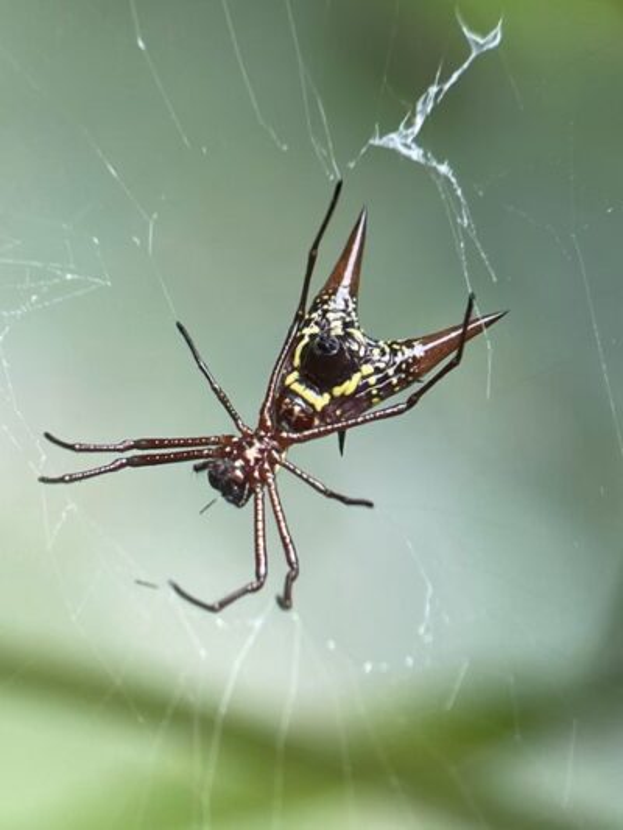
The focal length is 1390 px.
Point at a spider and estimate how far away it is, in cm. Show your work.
Location: (298, 405)
Edge pixels: (170, 583), (472, 293)
Apparent size = √((472 - 170)² + (583 - 293)²) = 419 px
Real size ≈ 1.8 cm
Distance from the camera = focal length × real size / apparent size = 1390 × 1.8 / 419 = 6.0 cm
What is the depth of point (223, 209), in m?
0.072
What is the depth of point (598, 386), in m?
0.069
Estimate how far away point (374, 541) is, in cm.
6.9
